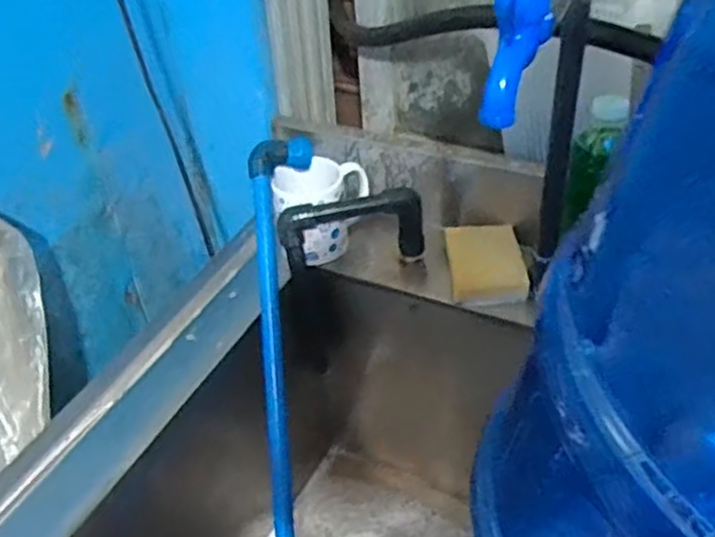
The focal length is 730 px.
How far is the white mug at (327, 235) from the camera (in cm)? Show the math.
Edges: (316, 155), (316, 266)
True size ~ 12.6 cm
Size in pixels = 266 - 155 = 111 px
Depth = focal length * true size / size in pixels = 730 * 12.6 / 111 = 82.9 cm
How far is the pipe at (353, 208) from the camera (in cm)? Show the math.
Edges: (278, 235), (423, 223)
True size ~ 15.8 cm
Size in pixels = sqrt((423 - 278)**2 + (235 - 223)**2) = 145 px
Depth = focal length * true size / size in pixels = 730 * 15.8 / 145 = 79.5 cm
